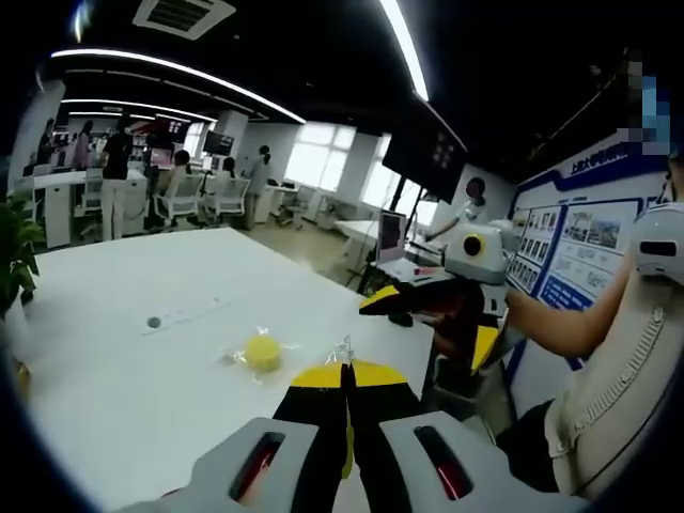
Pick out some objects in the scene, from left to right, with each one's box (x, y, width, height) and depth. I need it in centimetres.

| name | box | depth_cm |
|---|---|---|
| white office chair | [154, 174, 49, 47] | 215.8 |
| black large monitor | [165, 120, 24, 23] | 214.7 |
| black large monitor | [203, 131, 31, 25] | 283.1 |
| white office chair | [205, 177, 45, 39] | 281.2 |
| yellow wrapped candy | [245, 335, 36, 38] | 42.2 |
| white desk | [254, 185, 45, 38] | 423.3 |
| white office chair | [277, 189, 36, 42] | 485.5 |
| computer monitor | [376, 211, 31, 53] | 106.8 |
| black large monitor | [383, 97, 83, 106] | 83.8 |

